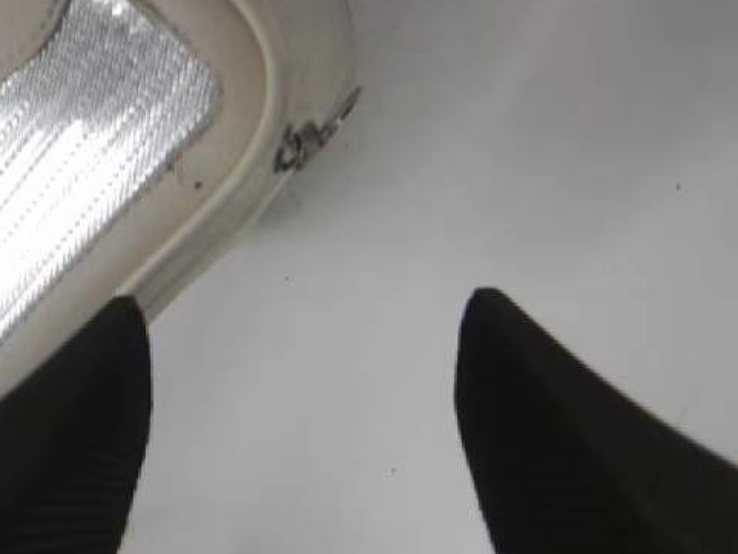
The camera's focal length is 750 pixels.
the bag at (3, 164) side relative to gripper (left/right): left
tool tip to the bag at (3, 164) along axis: 6.5 cm
